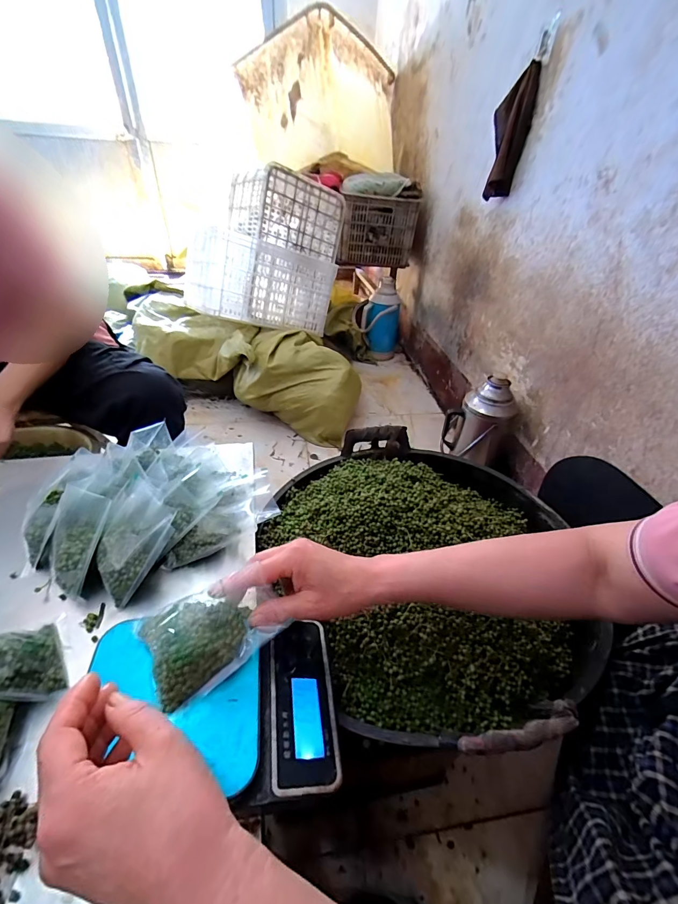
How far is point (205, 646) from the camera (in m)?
0.324
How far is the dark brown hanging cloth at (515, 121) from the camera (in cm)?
105.5
